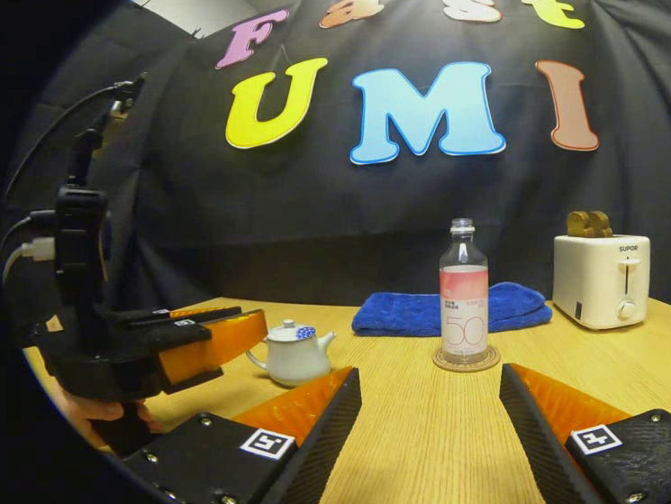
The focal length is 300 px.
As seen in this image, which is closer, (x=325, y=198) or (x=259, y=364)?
(x=259, y=364)

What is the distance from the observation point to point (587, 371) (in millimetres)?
205

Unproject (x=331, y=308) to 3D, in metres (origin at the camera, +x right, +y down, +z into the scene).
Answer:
(-0.013, 0.152, 0.676)

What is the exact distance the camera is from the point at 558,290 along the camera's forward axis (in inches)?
16.77

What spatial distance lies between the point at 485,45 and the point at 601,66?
0.377 m

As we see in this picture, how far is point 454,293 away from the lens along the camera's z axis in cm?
30.2

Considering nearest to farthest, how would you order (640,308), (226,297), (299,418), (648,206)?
(299,418), (640,308), (648,206), (226,297)

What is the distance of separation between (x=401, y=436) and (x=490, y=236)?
508 millimetres

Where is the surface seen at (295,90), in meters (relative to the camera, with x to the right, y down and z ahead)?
(-0.151, -0.502, 0.690)

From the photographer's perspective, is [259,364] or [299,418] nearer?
[299,418]

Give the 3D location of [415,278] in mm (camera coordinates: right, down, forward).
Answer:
(179, 68, 622)

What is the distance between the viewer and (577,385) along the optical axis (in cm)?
19.0

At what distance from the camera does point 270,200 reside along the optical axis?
73.7 centimetres

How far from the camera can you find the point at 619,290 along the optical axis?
255 millimetres

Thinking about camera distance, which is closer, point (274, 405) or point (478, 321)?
point (274, 405)

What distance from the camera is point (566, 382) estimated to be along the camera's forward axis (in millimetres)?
203

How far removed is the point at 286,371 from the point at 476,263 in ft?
0.861

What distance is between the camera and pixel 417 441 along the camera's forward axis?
0.616ft

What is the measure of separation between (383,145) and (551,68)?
1.822ft

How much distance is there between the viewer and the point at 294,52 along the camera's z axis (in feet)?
2.352

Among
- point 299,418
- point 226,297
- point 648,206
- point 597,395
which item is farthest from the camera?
point 226,297

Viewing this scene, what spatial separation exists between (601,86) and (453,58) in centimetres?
44.6

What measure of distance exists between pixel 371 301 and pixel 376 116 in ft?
1.607
